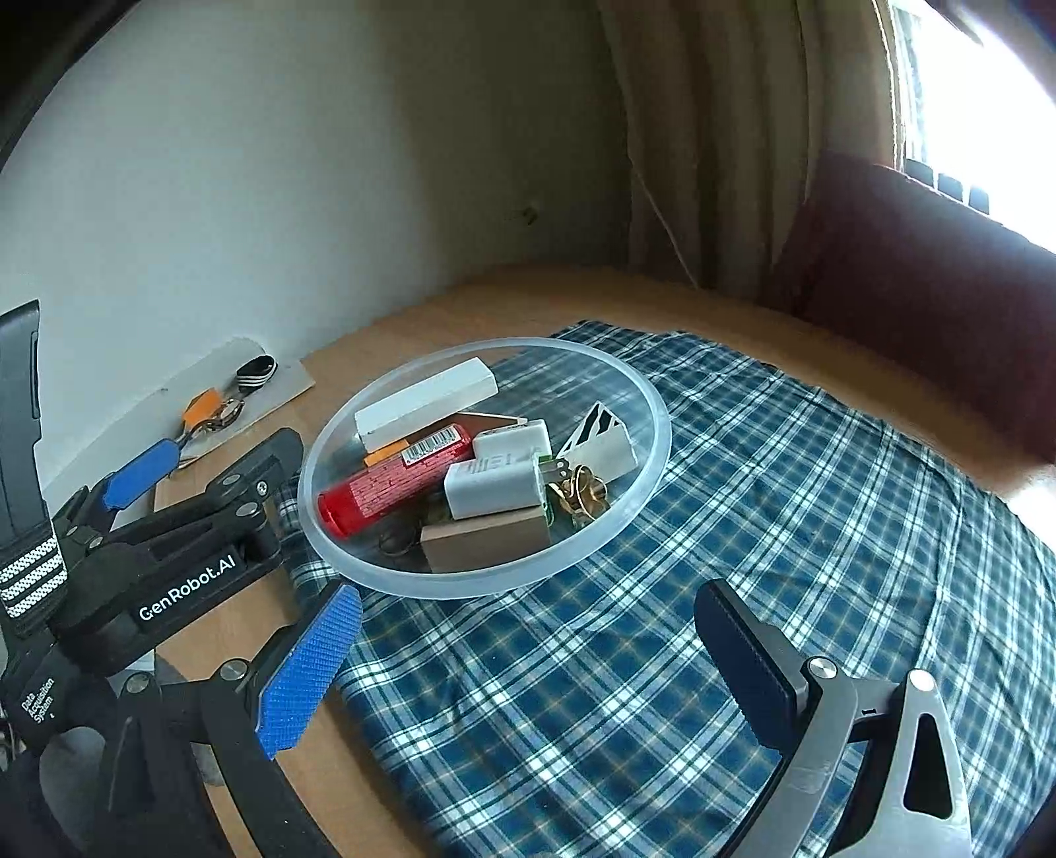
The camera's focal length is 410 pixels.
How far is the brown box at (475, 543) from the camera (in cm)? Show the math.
Actual span ≈ 6.0 cm
Endpoints: (423, 552), (549, 531)
Span in the image = √((549 - 423)² + (552 - 531)²) = 128 px
Depth = focal length × actual span / span in the image = 410 × 6.0 / 128 = 19.2 cm
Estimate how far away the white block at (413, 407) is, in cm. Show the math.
Actual span ≈ 9.2 cm
Endpoints: (357, 434), (492, 371)
Span in the image = √((492 - 357)² + (434 - 371)²) = 149 px
Depth = focal length × actual span / span in the image = 410 × 9.2 / 149 = 25.3 cm
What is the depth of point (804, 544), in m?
0.180
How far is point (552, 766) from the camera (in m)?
0.125
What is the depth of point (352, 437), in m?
0.272
